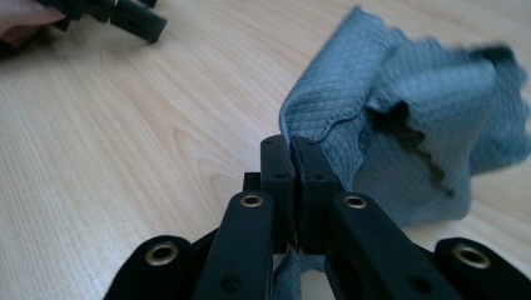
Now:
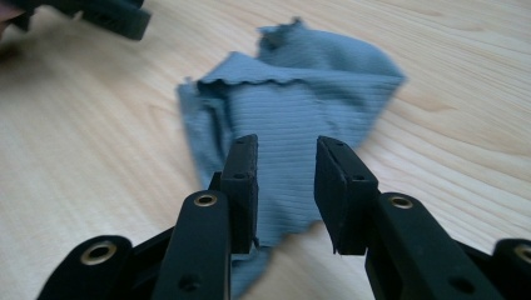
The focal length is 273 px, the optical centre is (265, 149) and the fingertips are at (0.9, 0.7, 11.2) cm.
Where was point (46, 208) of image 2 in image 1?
[57, 226]
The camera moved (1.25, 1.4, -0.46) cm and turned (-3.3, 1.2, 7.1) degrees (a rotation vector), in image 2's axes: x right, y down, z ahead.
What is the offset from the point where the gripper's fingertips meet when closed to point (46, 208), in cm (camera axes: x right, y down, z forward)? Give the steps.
In image 1: (57, 226)
Lens distortion: small
Corrected for the turn = (57, 226) rotated by (3.3, -1.2, -7.1) degrees = (62, 236)
Shift in y = 236 - 208 = 28 px
Pixels from centre = 236 - 149 = 87 px
Depth = (focal length · move down - pixels from centre · move ahead) / shift = (273 · 1.4 - 87 · (-0.46)) / 28 = (382.2 - (-40.02)) / 28 = 422.22 / 28 = 15.1 cm
Right of the camera = (x - centre x) · depth / focal length = (46 - 265) · 15.1 / 273 = -12.1 cm
Down from the camera = (y - centre y) · depth / focal length = (208 - 149) · 15.1 / 273 = 3.3 cm
From the fingertips = (right, down, depth) - fingertips = (-12.1, 3.3, 15.1) - (0.9, 0.7, 11.2) = (-13.0, 2.6, 3.9) cm
Is that point where the fingertips would close? no
